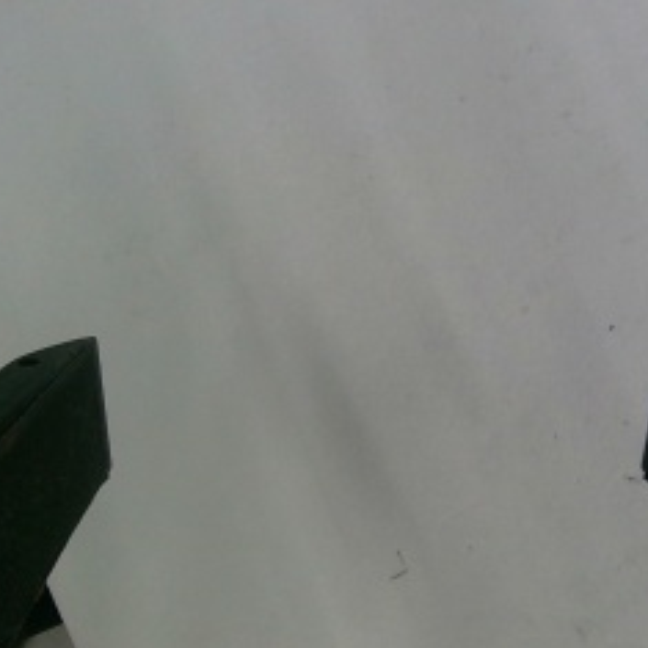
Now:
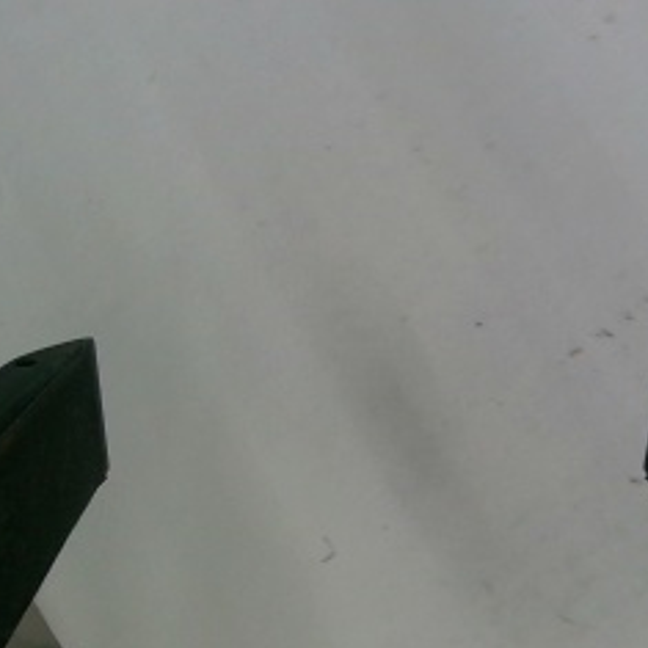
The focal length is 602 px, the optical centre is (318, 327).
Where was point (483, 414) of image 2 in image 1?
[605, 435]
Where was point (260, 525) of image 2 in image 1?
[324, 525]
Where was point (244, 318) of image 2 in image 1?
[340, 282]
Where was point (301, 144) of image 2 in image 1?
[437, 90]
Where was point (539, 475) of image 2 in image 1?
out of view
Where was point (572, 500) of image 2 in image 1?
out of view
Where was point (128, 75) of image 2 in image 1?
out of view
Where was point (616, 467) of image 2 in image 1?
out of view
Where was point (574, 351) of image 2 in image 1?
out of view
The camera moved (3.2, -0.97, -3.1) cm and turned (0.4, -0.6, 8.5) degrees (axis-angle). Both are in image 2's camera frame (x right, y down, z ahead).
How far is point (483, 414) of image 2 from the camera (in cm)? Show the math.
In image 1: (605, 435)
Lens distortion: small
Corrected for the turn = (605, 435) rotated by (-0.4, 0.6, -8.5) degrees = (626, 396)
Shift in x = 626 - 483 = 143 px
Pixels from centre = 626 - 318 = 308 px
Depth = (focal length · move right - pixels from centre · move ahead) / shift = (602 · 3.2 - 308 · (-3.1)) / 143 = (1926.4 - (-954.8)) / 143 = 2881.2 / 143 = 20.1 cm
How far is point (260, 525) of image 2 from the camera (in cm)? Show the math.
In image 1: (324, 525)
Lens distortion: small
Corrected for the turn = (324, 525) rotated by (-0.4, 0.6, -8.5) degrees = (360, 526)
Shift in x = 360 - 260 = 100 px
Pixels from centre = 360 - 318 = 42 px
Depth = (focal length · move right - pixels from centre · move ahead) / shift = (602 · 3.2 - 42 · (-3.1)) / 100 = (1926.4 - (-130.2)) / 100 = 2056.6 / 100 = 20.6 cm
